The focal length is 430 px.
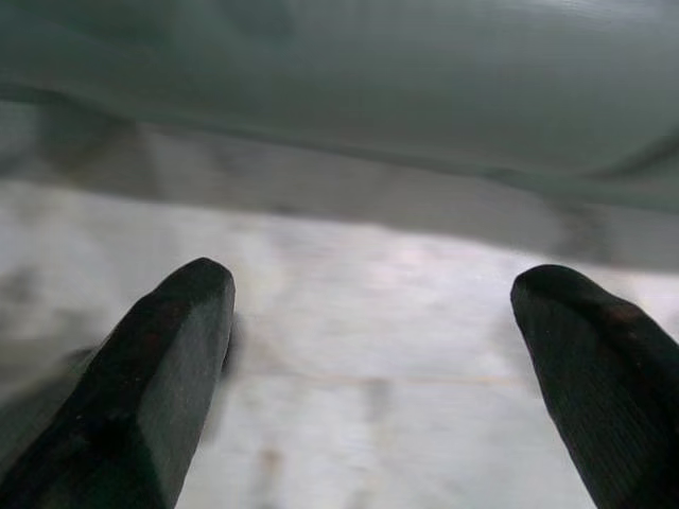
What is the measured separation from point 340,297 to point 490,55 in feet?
1.487

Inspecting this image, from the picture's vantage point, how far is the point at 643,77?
25.8cm

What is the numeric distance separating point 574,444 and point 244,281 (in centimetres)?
58.7

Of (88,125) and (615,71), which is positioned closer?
(615,71)

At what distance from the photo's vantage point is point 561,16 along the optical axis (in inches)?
9.39

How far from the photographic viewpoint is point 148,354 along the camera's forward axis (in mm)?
64

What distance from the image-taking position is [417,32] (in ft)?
0.791

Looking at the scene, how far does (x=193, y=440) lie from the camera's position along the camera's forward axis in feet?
0.251

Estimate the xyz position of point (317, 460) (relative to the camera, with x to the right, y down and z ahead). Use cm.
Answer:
(-2.9, 30.9, 62.1)

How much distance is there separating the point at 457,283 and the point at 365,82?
1.487 ft

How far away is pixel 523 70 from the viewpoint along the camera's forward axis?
0.253 metres

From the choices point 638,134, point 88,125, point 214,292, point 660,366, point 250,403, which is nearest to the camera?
point 660,366

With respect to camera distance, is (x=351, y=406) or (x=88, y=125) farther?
(x=88, y=125)

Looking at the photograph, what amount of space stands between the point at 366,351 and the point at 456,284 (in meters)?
0.173

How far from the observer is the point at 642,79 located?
258 mm

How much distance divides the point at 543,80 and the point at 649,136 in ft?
0.318

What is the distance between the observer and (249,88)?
0.272 metres

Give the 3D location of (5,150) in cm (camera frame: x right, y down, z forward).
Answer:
(-66.7, -20.4, 84.8)

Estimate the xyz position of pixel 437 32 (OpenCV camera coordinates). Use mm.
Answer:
(58, -126, 241)

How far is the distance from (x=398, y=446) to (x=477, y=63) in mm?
503

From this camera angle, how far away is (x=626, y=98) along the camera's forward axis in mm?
266

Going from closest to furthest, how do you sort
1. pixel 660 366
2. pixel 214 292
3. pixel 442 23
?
pixel 660 366, pixel 214 292, pixel 442 23
